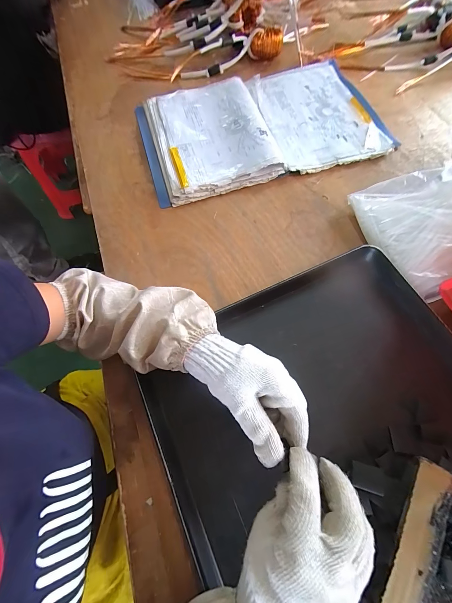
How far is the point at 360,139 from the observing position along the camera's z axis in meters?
0.51

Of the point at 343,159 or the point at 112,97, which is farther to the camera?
the point at 112,97

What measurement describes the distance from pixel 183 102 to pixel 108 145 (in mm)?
187

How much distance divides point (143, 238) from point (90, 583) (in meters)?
0.50

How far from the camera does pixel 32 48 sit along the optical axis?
759 millimetres

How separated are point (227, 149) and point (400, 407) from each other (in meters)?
0.51

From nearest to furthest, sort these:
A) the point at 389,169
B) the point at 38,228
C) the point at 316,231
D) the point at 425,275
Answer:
the point at 425,275
the point at 316,231
the point at 389,169
the point at 38,228

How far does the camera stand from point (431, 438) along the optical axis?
0.30 meters

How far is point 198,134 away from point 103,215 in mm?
253

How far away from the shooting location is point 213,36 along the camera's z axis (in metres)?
0.62

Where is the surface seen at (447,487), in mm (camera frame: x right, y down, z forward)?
(228, 192, 267)

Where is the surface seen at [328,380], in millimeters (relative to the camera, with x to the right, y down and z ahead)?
(134, 104, 341)

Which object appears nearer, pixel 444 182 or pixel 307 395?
pixel 307 395

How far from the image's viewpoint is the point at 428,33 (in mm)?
632

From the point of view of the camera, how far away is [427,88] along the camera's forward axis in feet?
1.90

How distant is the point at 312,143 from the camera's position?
20.24 inches

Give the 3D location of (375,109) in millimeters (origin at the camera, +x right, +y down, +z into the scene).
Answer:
(324, -416, 562)

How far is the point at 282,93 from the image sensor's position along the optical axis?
0.58m

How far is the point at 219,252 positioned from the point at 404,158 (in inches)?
16.00

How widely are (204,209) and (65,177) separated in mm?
1461

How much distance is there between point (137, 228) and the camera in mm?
456

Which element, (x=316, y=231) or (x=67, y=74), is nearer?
(x=316, y=231)

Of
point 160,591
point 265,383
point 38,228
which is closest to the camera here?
point 265,383
